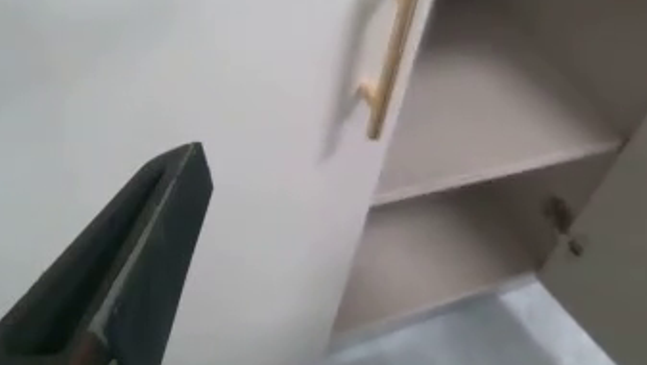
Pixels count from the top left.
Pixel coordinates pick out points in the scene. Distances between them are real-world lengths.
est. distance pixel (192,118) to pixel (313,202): 165 mm
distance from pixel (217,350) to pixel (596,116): 540 mm
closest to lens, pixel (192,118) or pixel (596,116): pixel (192,118)
